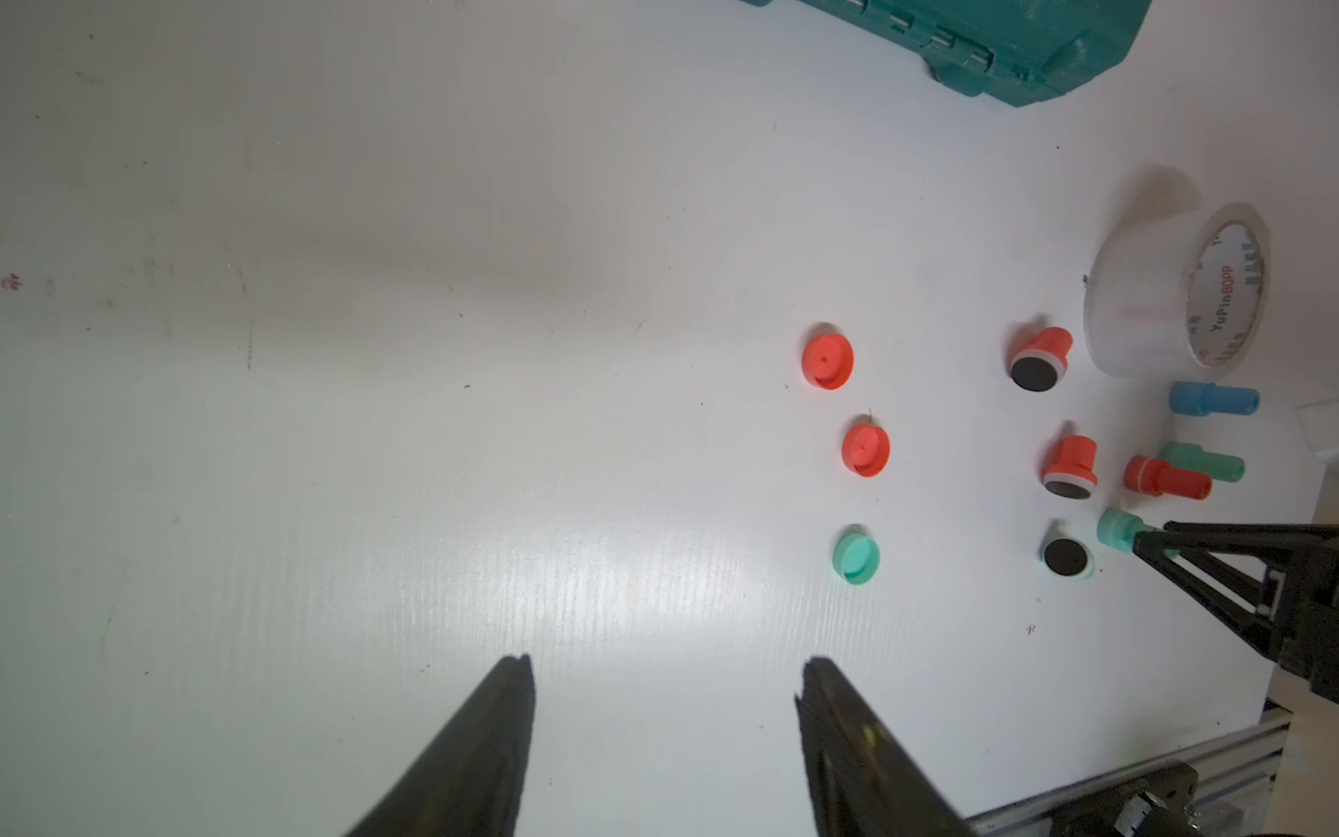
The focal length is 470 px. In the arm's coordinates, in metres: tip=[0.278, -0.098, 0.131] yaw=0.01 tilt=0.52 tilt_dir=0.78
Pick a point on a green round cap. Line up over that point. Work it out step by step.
Green round cap: at (858, 550)
Going straight down, the gripper lands at: (565, 509)
Error right in the picture ≈ 0.161 m
Error up in the picture ≈ -0.040 m
Picture right, in the arm's axes = (cos(yaw), sin(yaw)) = (cos(0.01), sin(0.01)) = (1.000, 0.010)
Picture up, in the arm's axes = (-sin(yaw), cos(yaw)) = (-0.010, 1.000)
Move = error right × picture right + error up × picture up = 0.161 × (1.000, 0.010) + (-0.040) × (-0.010, 1.000) = (0.161, -0.038) m
Goal = tip + move = (0.278, -0.098) + (0.161, -0.038) = (0.439, -0.136) m
Length of the move = √(0.161² + (-0.038)²) = 0.165 m
Already lined up (within 0.02 m)? 0.165 ≥ 0.02, so no
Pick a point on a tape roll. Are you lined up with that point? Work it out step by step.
Tape roll: at (1178, 280)
Going straight down, the gripper lands at: (565, 509)
Error right in the picture ≈ 0.337 m
Error up in the picture ≈ 0.101 m
Picture right, in the arm's axes = (cos(yaw), sin(yaw)) = (cos(0.01), sin(0.01)) = (1.000, 0.010)
Picture up, in the arm's axes = (-sin(yaw), cos(yaw)) = (-0.010, 1.000)
Move = error right × picture right + error up × picture up = 0.337 × (1.000, 0.010) + 0.101 × (-0.010, 1.000) = (0.336, 0.104) m
Goal = tip + move = (0.278, -0.098) + (0.336, 0.104) = (0.614, 0.006) m
Length of the move = √(0.336² + 0.104²) = 0.352 m
Lined up (within 0.02 m)? 0.352 ≥ 0.02, so no
